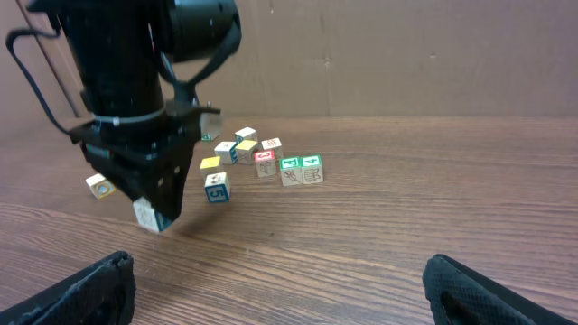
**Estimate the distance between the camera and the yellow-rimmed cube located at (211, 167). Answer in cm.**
46 cm

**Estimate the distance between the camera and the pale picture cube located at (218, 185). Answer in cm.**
42 cm

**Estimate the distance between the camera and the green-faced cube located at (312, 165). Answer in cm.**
42 cm

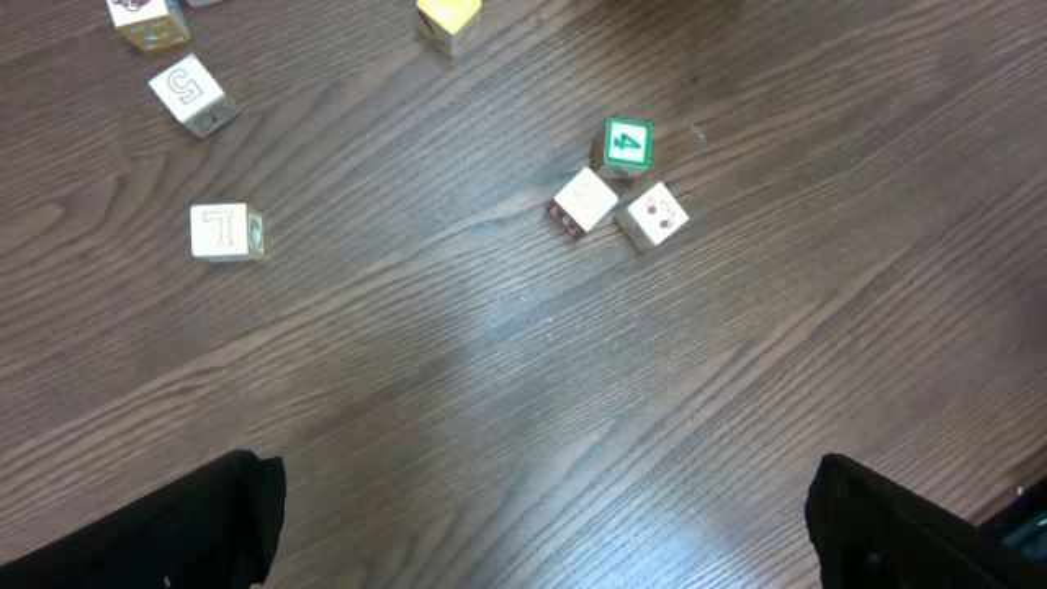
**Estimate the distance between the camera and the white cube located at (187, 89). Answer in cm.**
30 cm

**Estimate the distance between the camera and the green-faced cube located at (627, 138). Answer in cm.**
34 cm

